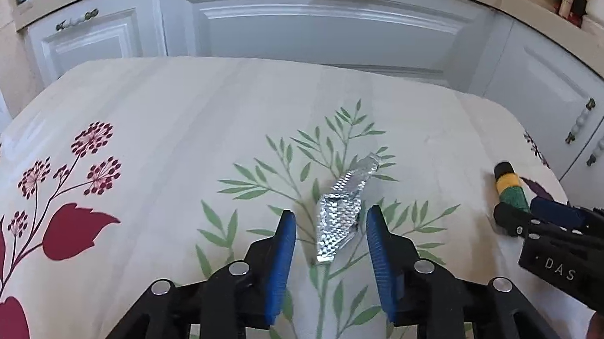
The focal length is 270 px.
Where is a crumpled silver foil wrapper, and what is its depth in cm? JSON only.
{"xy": [339, 213], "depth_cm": 15.8}
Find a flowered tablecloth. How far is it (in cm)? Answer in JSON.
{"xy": [153, 130], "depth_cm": 20.5}
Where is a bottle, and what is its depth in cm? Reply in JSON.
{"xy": [509, 187], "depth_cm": 18.3}
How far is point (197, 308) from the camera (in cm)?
6.3
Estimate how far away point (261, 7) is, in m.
0.441
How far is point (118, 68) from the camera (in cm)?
29.2
